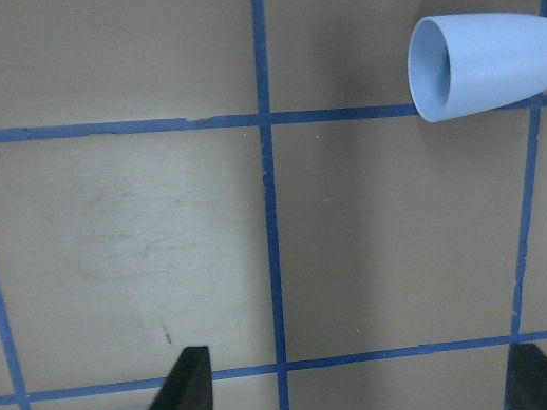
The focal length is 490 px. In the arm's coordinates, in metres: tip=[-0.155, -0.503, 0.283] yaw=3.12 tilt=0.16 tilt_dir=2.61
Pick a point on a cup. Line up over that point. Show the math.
Cup: pixel (473, 61)
Where the gripper would land: (296, 186)
Error right in the image ~ 0.124 m
Error up in the image ~ 0.099 m
Image right, in the arm's axes = (cos(yaw), sin(yaw)) = (cos(3.12), sin(3.12)) = (-1.000, 0.022)
Image up, in the arm's axes = (-sin(yaw), cos(yaw)) = (-0.022, -1.000)
Move = error right * image right + error up * image up = 0.124 * (-1.000, 0.022) + 0.099 * (-0.022, -1.000) = (-0.126, -0.096) m
Target = tip + move = (-0.155, -0.503) + (-0.126, -0.096) = (-0.281, -0.599) m
Length of the move = sqrt((-0.126)**2 + (-0.096)**2) = 0.158 m
Lined up to begin with (within 0.02 m)? 0.158 >= 0.02, so no
